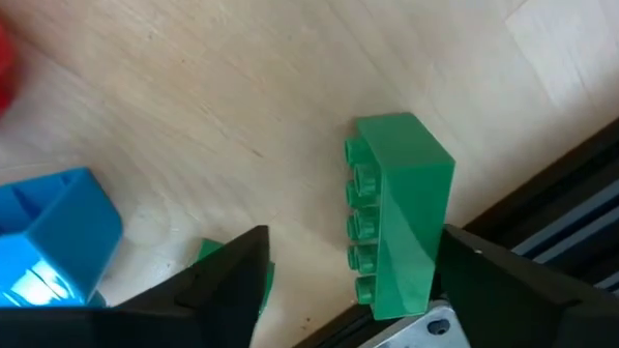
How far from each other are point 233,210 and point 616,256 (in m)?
0.168

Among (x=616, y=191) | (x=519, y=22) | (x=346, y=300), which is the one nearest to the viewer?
(x=519, y=22)

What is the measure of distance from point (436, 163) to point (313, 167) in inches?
1.74

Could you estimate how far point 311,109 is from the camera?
0.106 meters

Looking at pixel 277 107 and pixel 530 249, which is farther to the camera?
pixel 530 249

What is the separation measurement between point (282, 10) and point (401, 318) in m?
0.129

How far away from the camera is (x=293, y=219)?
0.424 feet

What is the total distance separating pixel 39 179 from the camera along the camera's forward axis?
105 mm

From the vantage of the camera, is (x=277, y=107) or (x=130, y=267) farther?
(x=130, y=267)

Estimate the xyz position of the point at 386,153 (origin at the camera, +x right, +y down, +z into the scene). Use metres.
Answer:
(0.021, -0.006, 0.092)

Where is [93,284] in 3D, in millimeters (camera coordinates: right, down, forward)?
(-65, 34, 102)

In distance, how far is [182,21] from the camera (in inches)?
3.49

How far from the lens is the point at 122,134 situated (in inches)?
4.08

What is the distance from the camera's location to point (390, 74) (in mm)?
102

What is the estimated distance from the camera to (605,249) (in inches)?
5.61

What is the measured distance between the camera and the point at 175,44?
92 millimetres

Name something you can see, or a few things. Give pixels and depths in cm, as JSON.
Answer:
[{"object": "green brick", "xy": [401, 215], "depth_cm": 9.5}, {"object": "blue brick", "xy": [42, 235], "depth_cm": 8.9}, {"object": "wooden desk", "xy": [193, 115], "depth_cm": 10.3}]
